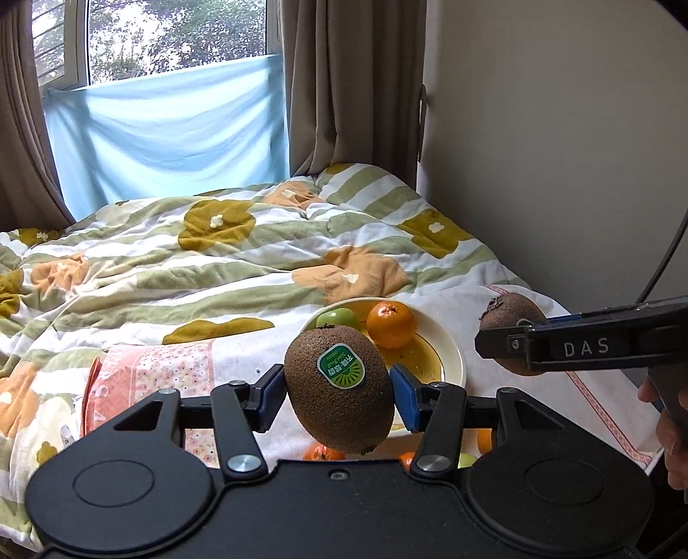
| sensor-to-spot at <250, 464> distance | 6.1 cm |
| closest to lens, the spot at <378, 63> or the spot at <259, 142> | The spot at <378, 63> |
| real distance the spot at <571, 247> to the spot at <259, 142> | 136.7 cm |
| camera depth of the spot at <406, 39> | 105.5 cm |
| far object the spot at <142, 379> vs the spot at <313, 403> | The spot at <142, 379> |
| depth reading for the spot at <571, 247> | 78.5 cm |
| 3D dist the spot at <250, 464> to the spot at <378, 63> | 149.9 cm |
| Euclidean distance the spot at <313, 403> to the spot at <406, 39> | 154.4 cm |
